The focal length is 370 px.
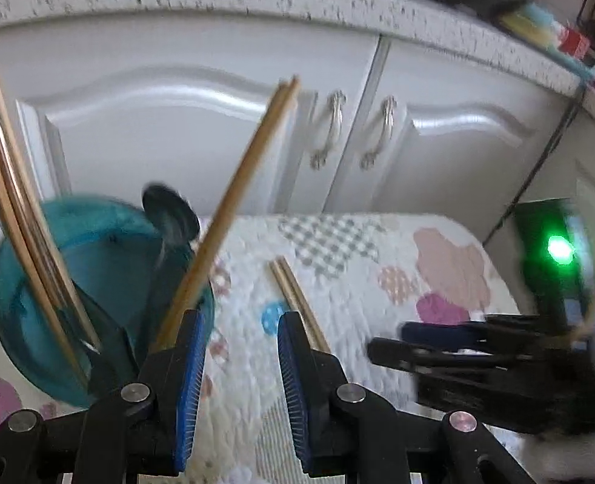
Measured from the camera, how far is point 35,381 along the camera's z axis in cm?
13.3

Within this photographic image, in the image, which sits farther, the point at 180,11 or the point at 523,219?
the point at 180,11

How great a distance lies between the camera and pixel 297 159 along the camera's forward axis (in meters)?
0.454

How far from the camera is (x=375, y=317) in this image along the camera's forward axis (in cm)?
36.2

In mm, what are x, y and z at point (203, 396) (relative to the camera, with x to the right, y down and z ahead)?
(-70, 121, 267)

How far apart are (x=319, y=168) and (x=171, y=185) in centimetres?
18.5

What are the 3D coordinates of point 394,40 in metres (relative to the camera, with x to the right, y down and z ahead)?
(0.113, -0.215, 0.355)

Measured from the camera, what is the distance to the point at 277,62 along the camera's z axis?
34.5 cm

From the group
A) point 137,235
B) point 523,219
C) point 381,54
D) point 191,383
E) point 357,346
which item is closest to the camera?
point 191,383

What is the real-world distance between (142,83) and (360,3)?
0.739 ft

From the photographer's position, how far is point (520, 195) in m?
0.657

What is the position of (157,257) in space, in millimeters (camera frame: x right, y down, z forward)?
(-84, 10, 216)

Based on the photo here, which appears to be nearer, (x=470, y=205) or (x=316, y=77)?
(x=316, y=77)

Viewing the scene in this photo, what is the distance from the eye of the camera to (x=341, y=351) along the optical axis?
326mm

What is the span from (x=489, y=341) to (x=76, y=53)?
1.344 feet

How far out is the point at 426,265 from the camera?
428 mm

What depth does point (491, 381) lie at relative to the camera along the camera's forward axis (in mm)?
151

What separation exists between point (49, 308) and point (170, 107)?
9.71 inches

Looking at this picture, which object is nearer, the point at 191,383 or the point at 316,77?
the point at 191,383

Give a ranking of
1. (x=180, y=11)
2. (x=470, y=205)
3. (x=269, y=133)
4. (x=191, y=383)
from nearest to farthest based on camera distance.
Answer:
(x=191, y=383) < (x=269, y=133) < (x=180, y=11) < (x=470, y=205)

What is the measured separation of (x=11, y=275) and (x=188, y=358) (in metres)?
0.139

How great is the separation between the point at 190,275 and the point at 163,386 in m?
0.116

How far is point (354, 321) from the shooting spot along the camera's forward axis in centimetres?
35.2
